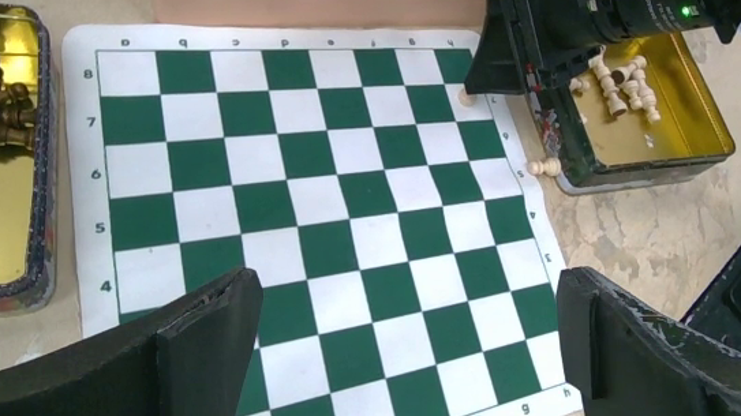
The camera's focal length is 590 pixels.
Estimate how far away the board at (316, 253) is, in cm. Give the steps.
Physical size ≈ 33.3 cm
Edges: (78, 272), (554, 236)
Size in the image = sqrt((554 - 78)^2 + (272 - 236)^2) = 477 px
Depth = focal length * physical size / size in the image = 590 * 33.3 / 477 = 41.2 cm
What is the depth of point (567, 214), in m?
0.497
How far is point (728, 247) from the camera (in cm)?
55.6
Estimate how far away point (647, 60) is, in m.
0.617
